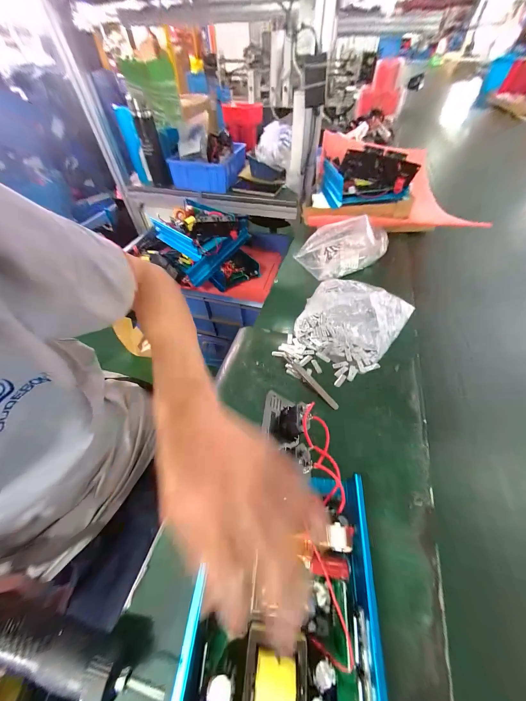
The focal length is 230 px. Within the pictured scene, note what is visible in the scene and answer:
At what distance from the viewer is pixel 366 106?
151.9cm

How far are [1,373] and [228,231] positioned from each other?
1.901 ft

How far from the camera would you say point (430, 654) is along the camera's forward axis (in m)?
0.19

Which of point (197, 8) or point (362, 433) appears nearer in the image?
point (362, 433)

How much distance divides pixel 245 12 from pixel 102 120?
524 millimetres

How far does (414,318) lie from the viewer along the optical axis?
128.5 centimetres

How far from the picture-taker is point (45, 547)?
0.996 feet

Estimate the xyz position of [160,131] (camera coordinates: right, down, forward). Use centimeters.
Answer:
(-35.6, -76.4, 80.4)

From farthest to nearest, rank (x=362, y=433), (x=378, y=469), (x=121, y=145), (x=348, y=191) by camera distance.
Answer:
(x=121, y=145) → (x=348, y=191) → (x=362, y=433) → (x=378, y=469)

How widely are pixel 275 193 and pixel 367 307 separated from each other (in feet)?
1.99

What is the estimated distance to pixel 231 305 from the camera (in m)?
0.71

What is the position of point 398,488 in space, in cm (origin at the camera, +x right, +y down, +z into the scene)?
(15.6, 15.9, 26.6)

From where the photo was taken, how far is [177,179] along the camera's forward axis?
801 millimetres

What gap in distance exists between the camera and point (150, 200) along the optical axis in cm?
89.8

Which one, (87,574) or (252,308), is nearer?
(87,574)

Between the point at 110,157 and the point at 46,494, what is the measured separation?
105.7 centimetres

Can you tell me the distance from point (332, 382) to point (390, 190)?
1.483ft

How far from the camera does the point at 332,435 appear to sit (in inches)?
12.33

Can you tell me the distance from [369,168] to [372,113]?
103.7cm

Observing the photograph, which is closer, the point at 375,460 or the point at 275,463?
the point at 275,463

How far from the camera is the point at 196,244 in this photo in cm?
60.6

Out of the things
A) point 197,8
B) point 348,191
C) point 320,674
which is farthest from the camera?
point 197,8

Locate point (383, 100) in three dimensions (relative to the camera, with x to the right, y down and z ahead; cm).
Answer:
(77.4, -160.5, 148.5)
